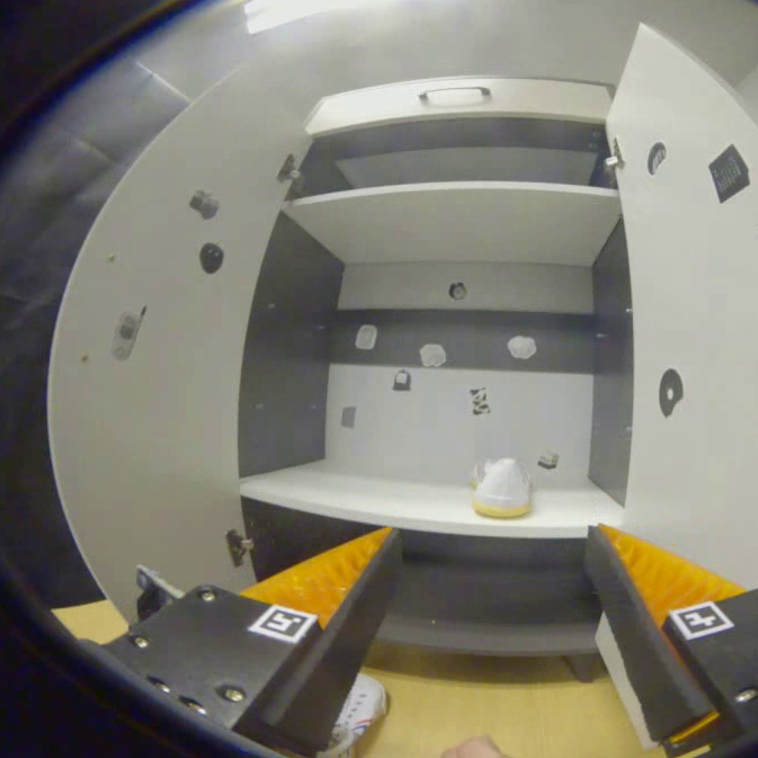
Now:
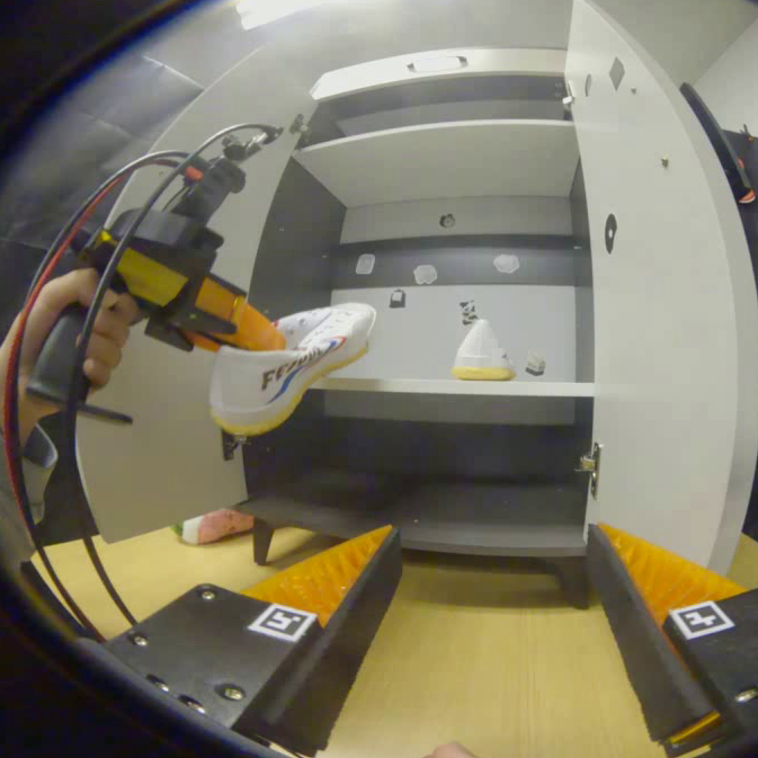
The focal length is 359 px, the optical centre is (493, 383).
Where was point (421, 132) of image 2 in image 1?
[438, 194]
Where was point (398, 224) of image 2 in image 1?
[402, 290]
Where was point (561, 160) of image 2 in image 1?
[592, 230]
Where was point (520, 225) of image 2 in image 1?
[538, 301]
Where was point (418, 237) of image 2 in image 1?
[425, 308]
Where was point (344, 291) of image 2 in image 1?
[342, 366]
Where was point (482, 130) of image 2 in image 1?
[511, 197]
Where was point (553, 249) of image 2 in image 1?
[573, 332]
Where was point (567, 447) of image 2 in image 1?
hidden
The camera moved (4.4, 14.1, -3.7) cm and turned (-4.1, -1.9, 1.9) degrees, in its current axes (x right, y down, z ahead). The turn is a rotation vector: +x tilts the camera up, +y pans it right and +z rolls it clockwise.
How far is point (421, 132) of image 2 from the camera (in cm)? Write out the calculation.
In image 1: (438, 194)
Lens distortion: too large to triangulate
Depth ≈ 42.8 cm
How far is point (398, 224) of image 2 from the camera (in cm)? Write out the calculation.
In image 1: (402, 290)
Lens distortion: too large to triangulate
Depth ≈ 68.5 cm
